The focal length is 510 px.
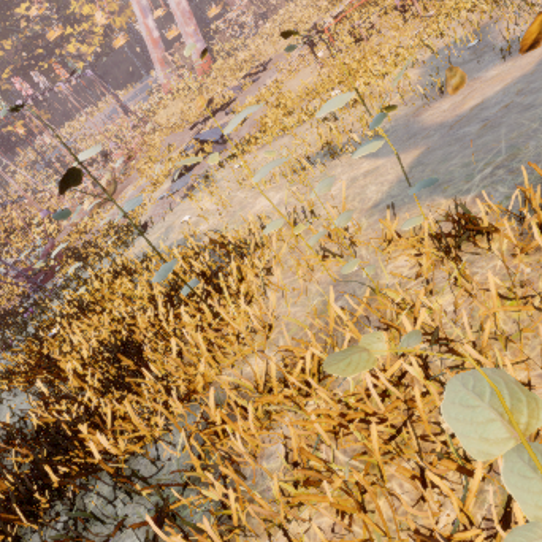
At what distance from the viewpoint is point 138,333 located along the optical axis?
20.0 ft

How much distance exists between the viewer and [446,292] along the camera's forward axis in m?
3.63

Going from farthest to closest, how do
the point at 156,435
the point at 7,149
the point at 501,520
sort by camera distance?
the point at 7,149 > the point at 156,435 > the point at 501,520

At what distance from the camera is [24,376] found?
775 centimetres

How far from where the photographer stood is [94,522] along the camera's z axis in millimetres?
4314

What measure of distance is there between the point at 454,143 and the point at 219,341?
363cm

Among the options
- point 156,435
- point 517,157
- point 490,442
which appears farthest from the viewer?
point 517,157

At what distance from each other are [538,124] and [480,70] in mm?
3762

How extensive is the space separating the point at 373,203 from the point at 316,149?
3.66m

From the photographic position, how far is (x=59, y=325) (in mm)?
8749

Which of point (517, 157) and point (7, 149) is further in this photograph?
point (7, 149)

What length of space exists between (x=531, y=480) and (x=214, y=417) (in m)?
2.81

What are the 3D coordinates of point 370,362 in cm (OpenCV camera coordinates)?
(20, 18, 100)

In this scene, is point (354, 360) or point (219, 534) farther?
point (219, 534)

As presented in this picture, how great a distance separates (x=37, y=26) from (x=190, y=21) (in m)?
19.0

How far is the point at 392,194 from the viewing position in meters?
5.68

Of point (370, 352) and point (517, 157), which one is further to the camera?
point (517, 157)

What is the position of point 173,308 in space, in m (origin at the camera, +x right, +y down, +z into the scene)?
(-1.14, 0.45, 6.20)

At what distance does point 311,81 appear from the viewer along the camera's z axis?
16411mm

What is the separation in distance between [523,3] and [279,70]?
49.0 ft

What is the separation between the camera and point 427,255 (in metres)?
3.83

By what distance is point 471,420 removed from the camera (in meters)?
1.25

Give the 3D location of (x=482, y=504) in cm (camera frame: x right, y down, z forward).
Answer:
(101, 111, 233)
